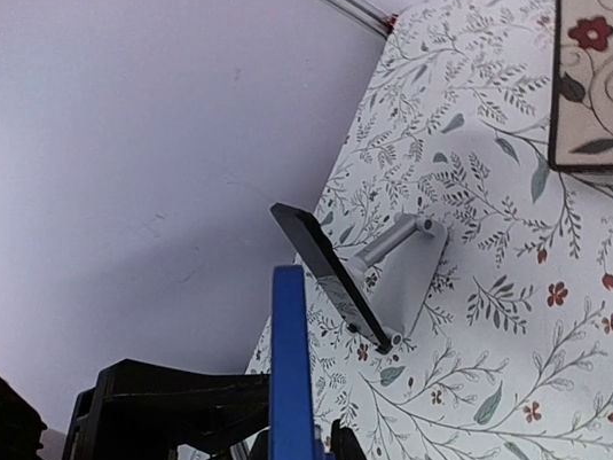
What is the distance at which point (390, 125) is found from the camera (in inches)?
18.61

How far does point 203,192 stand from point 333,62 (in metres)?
0.299

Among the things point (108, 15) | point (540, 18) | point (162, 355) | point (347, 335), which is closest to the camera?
point (540, 18)

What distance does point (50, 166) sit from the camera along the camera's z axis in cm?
48.7

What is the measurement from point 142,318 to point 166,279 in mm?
82

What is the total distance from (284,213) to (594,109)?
0.247m

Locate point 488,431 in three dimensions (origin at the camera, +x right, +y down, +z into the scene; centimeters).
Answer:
(12.8, 13.9, 22.6)

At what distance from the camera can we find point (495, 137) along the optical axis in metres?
0.313

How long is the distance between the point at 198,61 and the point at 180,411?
51.7 cm

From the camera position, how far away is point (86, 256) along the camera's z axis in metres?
0.539

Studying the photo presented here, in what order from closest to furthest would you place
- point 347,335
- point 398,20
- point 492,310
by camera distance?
point 492,310, point 347,335, point 398,20

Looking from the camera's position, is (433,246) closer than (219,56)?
Yes

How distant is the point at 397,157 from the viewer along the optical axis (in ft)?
1.434

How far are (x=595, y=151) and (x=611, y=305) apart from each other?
10.1 centimetres

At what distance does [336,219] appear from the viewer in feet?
1.687

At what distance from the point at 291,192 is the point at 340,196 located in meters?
0.135

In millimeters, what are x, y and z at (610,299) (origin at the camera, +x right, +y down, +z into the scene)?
(186, 41, 186)

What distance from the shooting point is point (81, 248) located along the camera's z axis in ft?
1.751

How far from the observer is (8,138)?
44.9 centimetres

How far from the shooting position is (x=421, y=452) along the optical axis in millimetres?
268

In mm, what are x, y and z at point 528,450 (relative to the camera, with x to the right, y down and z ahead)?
(144, 139, 195)

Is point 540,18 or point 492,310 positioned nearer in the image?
point 492,310

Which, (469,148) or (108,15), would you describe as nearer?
(469,148)
